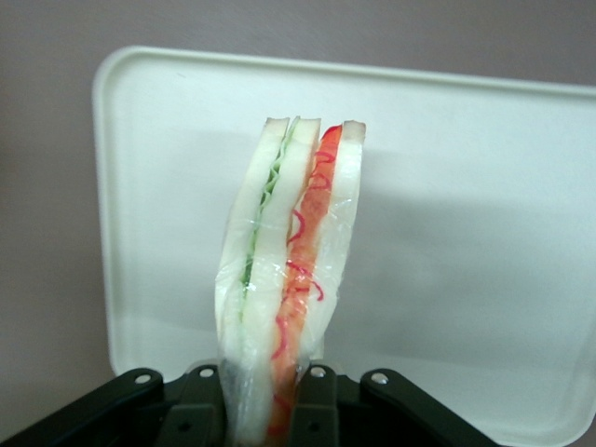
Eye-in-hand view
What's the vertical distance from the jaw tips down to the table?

10.7cm

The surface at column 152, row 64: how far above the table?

0.0cm

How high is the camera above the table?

24.9cm

